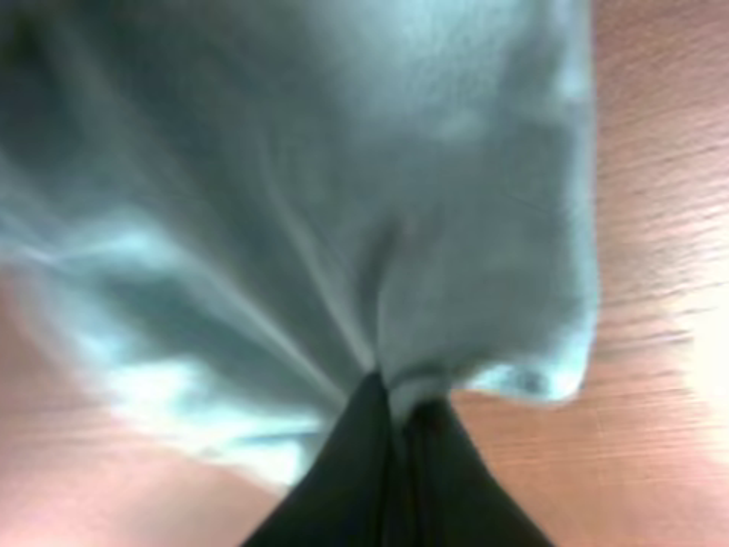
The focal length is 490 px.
**Question:** How far off is the spot at (526, 307) from whoever took this picture? Roughly is fine.
**Answer:** Looks like 12 cm.

**Question:** What depth would a depth sensor at the camera report for the spot at (395, 187)? Roughly is fine.
**Answer:** Around 11 cm.

**Question:** Quick check: how far is the spot at (523, 146) from the spot at (374, 382)? Roughly is fine.
**Answer:** Around 6 cm, point to point.

